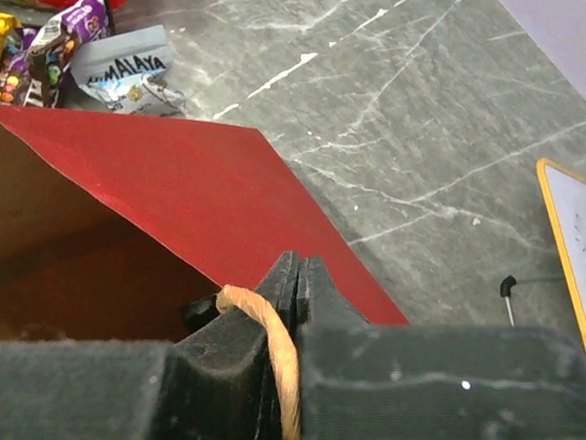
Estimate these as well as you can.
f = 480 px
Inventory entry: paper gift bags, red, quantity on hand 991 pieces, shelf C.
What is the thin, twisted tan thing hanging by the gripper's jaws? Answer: It looks like a twisted paper cord handle, the kind found on a paper bag.
Tell me if the point at 408,100 is beyond 20 centimetres from the camera. Answer: Yes
Q: distance between the spot at 239,62 and the spot at 121,21? A rough figure will do. Answer: 13 centimetres
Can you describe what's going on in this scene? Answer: A dark gripper is holding or touching a twisted tan cord beside an open red bag with a brown inside. Some colorful snack packets lie at the upper left on a grey, marble-patterned surface. Part of a white board with a yellow edge shows at the right.
What's the range from the camera to the spot at 298,16? A rough figure will do. Answer: 53 centimetres
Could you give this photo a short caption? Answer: Gripper over a red paper bag
If you measured straight from the point at 408,100 to the spot at 321,65 with a ruler, what would you get? A rough figure will do. Answer: 11 centimetres
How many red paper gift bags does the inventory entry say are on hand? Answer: The entry lists 991 pieces on hand.
